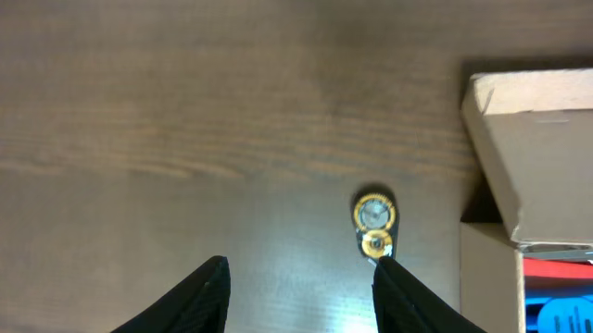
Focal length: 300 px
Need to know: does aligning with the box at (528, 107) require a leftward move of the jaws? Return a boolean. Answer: False
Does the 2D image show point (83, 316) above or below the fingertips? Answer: Below.
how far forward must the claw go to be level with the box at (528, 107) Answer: ~19.3 cm.
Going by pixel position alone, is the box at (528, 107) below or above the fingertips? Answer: Above.
